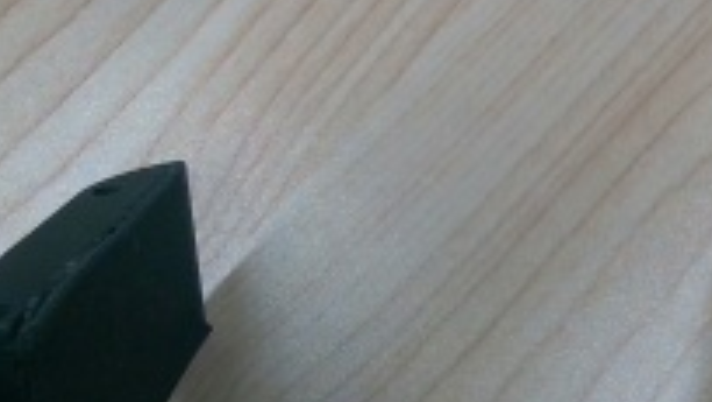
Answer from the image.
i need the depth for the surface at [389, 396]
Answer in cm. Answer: That's 9.8 cm.
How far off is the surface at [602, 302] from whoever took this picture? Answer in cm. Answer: The surface at [602, 302] sits about 10.0 cm away.
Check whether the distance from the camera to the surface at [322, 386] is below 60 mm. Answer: Nope
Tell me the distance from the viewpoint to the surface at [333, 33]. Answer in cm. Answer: Roughly 12.4 cm.
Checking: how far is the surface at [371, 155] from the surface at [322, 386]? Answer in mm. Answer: I get 35 mm.
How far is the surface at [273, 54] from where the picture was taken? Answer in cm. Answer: Its depth is about 12.4 cm.
